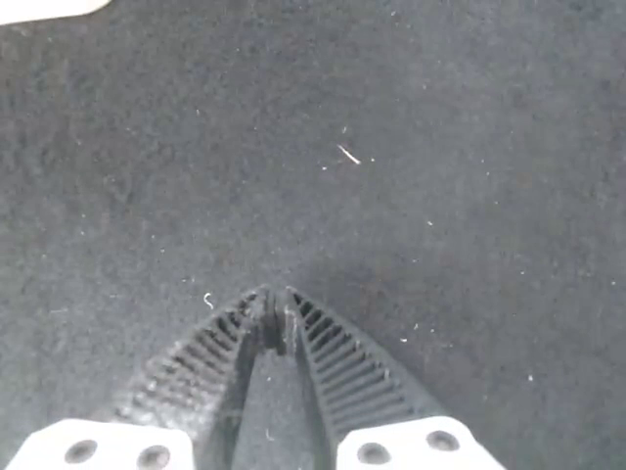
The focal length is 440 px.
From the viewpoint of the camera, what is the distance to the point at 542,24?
0.142 meters

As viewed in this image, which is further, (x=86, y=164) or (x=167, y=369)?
(x=86, y=164)

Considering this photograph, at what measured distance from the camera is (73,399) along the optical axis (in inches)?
5.71

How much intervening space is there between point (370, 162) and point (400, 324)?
0.172 ft

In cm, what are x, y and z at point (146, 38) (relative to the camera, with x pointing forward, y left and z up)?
(15.1, 5.5, 6.5)

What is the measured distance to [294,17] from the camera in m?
0.148

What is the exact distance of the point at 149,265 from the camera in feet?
0.481

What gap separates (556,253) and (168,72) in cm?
13.8

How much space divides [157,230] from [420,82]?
98mm

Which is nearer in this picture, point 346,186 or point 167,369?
point 167,369

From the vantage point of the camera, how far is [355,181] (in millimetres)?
143

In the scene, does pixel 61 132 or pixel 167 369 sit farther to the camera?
pixel 61 132

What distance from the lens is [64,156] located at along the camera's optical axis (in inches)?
5.95

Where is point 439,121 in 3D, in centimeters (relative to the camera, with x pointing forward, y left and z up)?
(14.3, -4.2, 3.4)

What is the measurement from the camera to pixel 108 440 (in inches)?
2.88

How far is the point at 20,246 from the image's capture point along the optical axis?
0.491ft

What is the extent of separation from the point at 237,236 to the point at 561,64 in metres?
0.117

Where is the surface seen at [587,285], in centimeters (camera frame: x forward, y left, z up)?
(13.6, -8.5, -1.7)

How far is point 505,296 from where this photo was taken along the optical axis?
0.138 metres

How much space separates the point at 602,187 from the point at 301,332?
104mm

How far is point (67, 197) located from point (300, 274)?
83 mm
